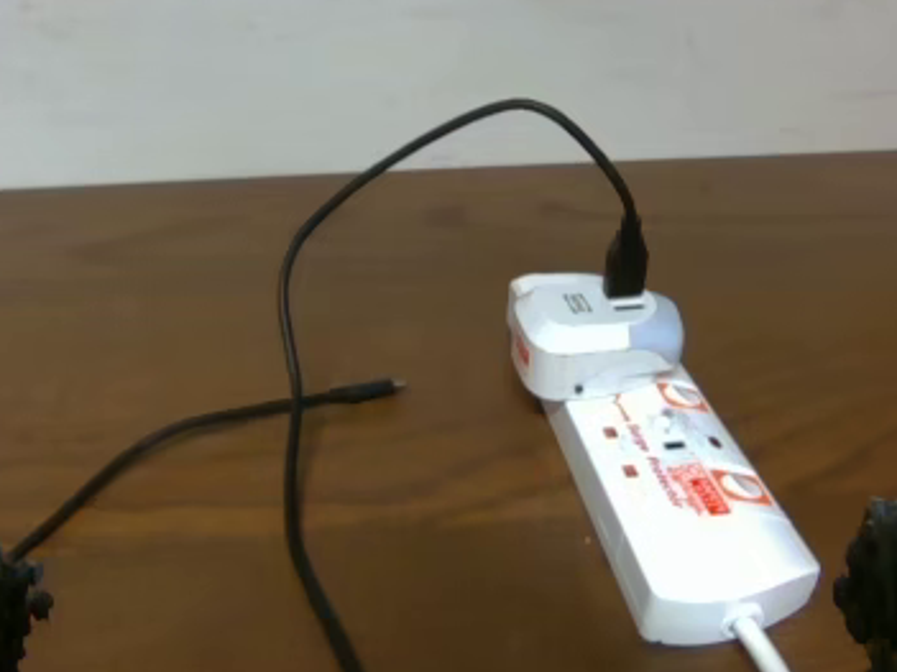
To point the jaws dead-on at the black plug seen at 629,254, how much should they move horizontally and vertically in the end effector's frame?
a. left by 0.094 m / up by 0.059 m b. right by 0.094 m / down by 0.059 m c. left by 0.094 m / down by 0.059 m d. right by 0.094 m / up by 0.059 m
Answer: b
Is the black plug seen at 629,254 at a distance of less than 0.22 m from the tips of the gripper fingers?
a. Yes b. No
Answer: b
